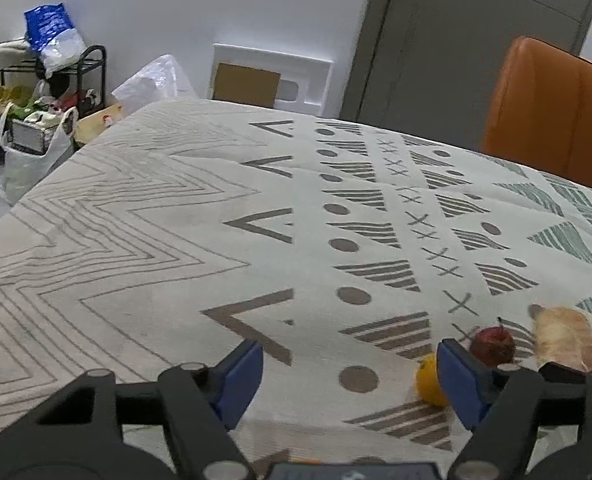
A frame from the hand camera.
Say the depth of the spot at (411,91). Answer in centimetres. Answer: Looks like 158.8cm.
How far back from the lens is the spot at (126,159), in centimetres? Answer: Approximately 31.8cm.
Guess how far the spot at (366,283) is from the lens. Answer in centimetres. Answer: Close to 23.8cm.
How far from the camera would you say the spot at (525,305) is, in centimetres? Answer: I'd estimate 24.4cm.
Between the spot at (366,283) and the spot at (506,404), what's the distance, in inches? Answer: My estimate is 6.4in.
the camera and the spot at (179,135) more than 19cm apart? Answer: yes
